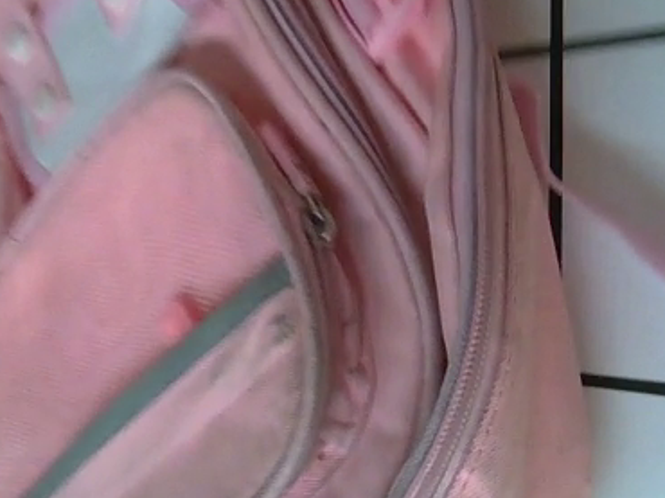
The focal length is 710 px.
how far away is the point at 27,435 from the camera in this shot -> Around 28 centimetres.
what is distance of the point at 146,302 to the camera -> Around 24 centimetres.
I'm trying to tell which is farther from the camera, the point at 13,448 or the point at 410,274. -> The point at 13,448.
Range to the point at 225,428? -> Around 20 centimetres.
What's the distance to the point at 310,365 from the camera position? -> Around 19 centimetres.
